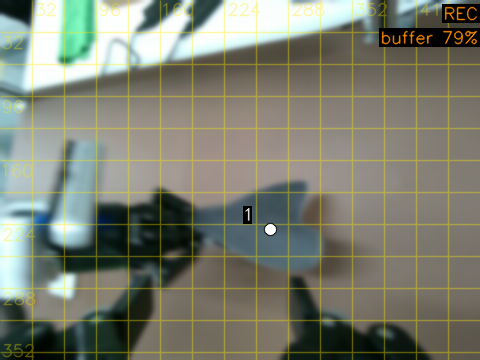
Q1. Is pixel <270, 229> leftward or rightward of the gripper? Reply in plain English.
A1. The answer is right.

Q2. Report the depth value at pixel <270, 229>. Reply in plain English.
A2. Somewhere near 39 centimetres.

